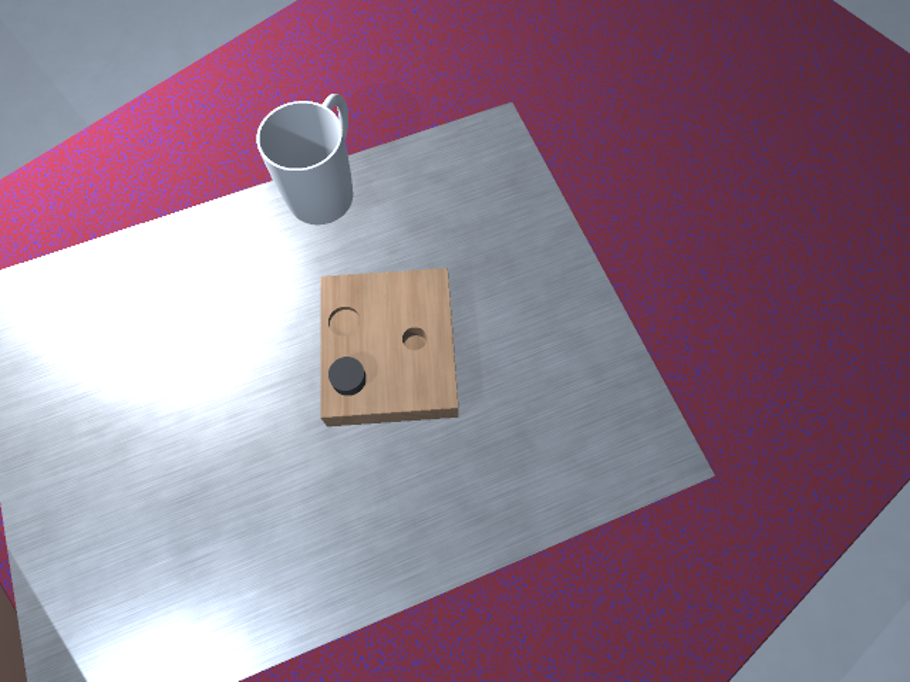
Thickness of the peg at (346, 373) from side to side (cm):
3.1
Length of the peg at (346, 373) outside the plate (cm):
1.6
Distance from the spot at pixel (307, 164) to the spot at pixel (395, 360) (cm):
24.7
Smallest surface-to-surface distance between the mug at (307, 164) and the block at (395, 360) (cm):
7.3
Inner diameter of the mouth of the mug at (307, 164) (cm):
7.3
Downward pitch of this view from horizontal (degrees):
69
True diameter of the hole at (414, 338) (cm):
2.3
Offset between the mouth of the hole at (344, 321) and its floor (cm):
0.7
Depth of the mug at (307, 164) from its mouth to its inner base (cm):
9.2
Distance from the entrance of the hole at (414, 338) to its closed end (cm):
2.1
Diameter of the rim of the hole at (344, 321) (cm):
2.9
